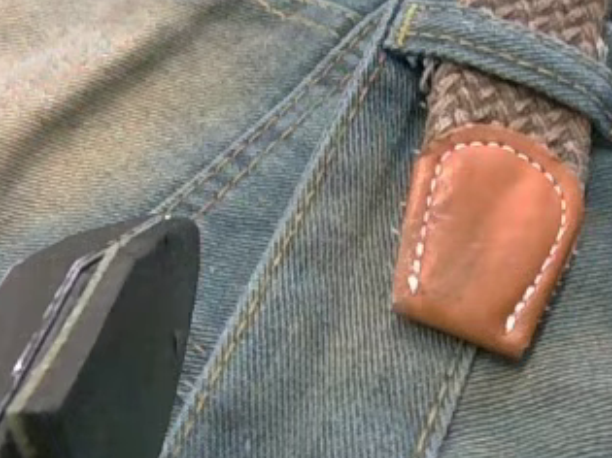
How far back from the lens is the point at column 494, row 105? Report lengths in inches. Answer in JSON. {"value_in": 5.3}
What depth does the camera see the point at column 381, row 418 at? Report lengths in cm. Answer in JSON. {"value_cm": 11.7}
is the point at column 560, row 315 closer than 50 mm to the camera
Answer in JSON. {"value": false}
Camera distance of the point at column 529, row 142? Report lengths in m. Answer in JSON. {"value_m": 0.130}
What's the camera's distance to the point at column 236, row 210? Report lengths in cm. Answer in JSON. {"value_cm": 14.0}
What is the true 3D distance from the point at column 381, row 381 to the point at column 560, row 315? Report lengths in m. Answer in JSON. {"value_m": 0.032}
